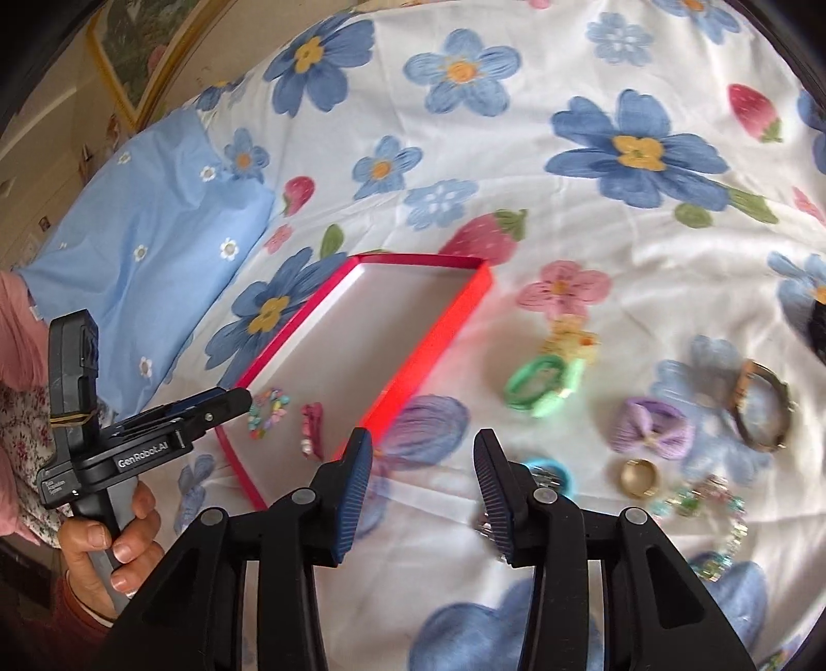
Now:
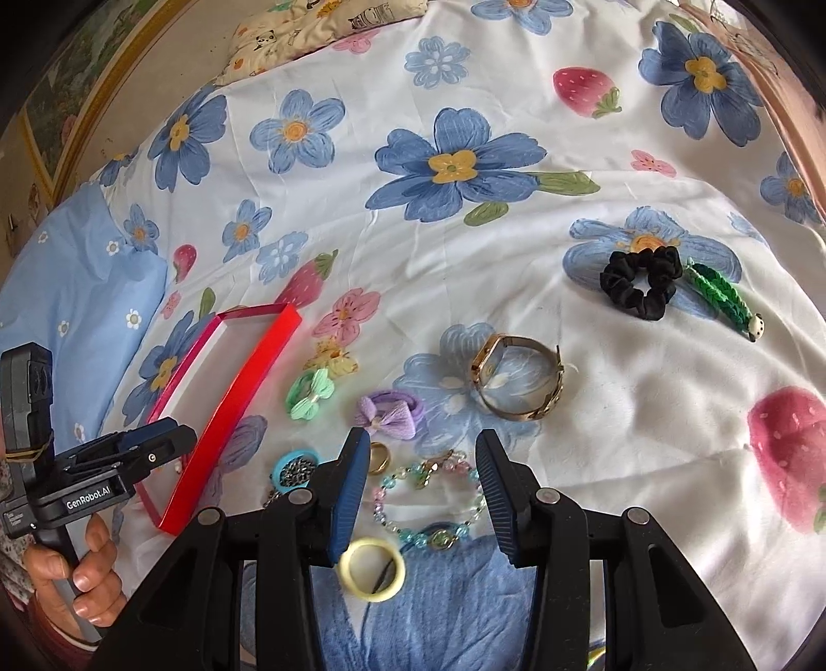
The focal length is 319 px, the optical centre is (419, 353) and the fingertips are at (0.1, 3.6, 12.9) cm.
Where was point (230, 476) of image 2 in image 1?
[406, 476]
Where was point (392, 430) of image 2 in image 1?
[664, 448]
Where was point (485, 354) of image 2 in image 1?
[747, 379]
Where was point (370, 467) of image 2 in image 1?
[631, 488]
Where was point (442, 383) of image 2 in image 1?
[697, 399]
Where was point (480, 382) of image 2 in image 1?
[739, 407]
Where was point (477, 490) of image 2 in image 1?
[736, 519]
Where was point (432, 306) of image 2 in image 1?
[673, 308]
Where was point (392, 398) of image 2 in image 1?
[662, 410]
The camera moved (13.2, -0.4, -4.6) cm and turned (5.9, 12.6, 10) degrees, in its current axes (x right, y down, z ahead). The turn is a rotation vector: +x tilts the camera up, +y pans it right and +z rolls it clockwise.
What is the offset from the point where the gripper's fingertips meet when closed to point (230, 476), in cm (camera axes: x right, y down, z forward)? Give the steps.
In image 1: (406, 476)
Lens distortion: too large to triangulate
Estimated depth ≈ 22.9 cm
Right of the camera ≈ -16.6 cm
Down from the camera ≈ 10.9 cm
Offset = (right, down, depth) − fingertips = (-16.6, 10.9, 22.9) − (0.1, 3.6, 12.9) = (-16.7, 7.3, 10.0) cm
Between the fingers? no
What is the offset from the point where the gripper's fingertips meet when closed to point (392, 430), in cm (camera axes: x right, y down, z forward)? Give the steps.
In image 1: (664, 448)
Lens distortion: too large to triangulate
Estimated depth ≈ 20.0 cm
Right of the camera ≈ -1.8 cm
Down from the camera ≈ 5.0 cm
Offset = (right, down, depth) − fingertips = (-1.8, 5.0, 20.0) − (0.1, 3.6, 12.9) = (-1.9, 1.4, 7.1) cm
Between the fingers? no
